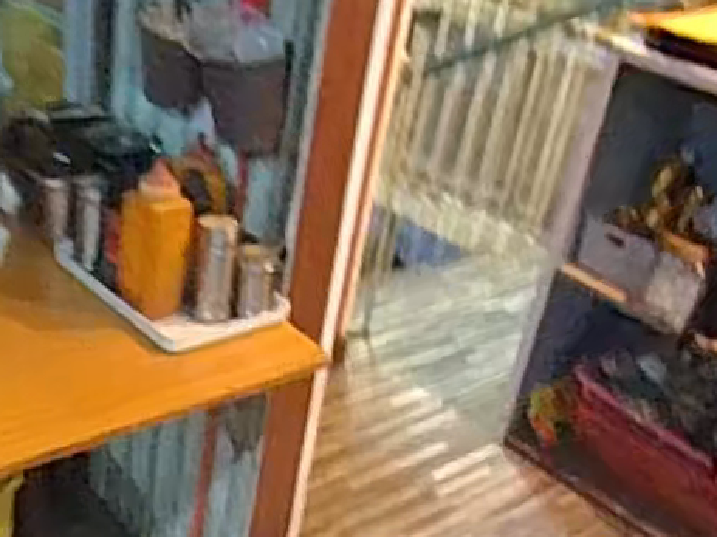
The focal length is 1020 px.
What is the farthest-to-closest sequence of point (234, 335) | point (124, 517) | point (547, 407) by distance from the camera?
point (547, 407) > point (124, 517) > point (234, 335)

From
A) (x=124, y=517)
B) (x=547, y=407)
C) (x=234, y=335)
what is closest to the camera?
(x=234, y=335)

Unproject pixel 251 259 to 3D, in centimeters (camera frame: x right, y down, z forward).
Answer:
(-16.0, -1.3, 151.4)

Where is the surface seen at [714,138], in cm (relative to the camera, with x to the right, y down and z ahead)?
(72.3, -26.4, 221.1)

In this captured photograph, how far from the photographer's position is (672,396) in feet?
7.636

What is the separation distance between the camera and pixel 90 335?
1469mm

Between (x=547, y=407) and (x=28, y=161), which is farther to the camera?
(x=547, y=407)

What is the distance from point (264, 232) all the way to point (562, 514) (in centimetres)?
113.2

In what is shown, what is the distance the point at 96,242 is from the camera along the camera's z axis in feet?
5.077

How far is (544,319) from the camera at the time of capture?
2.407m

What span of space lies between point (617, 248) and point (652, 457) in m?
0.461

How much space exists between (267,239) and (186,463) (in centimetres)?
56.0

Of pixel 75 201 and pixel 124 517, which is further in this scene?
pixel 124 517

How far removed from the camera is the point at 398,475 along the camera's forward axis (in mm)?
2266

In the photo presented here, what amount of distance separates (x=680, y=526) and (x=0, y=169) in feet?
5.251

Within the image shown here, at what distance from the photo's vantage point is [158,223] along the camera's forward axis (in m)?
1.456

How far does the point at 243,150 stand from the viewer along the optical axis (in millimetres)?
1549

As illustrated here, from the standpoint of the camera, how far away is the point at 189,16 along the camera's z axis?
1.443 m

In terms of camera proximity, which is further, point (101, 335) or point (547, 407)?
point (547, 407)

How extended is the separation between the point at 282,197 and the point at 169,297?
0.226m

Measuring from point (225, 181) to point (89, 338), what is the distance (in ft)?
1.071

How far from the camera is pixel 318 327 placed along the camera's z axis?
1.648 meters

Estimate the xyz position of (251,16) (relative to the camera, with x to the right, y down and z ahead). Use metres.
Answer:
(-0.159, -0.367, 1.506)
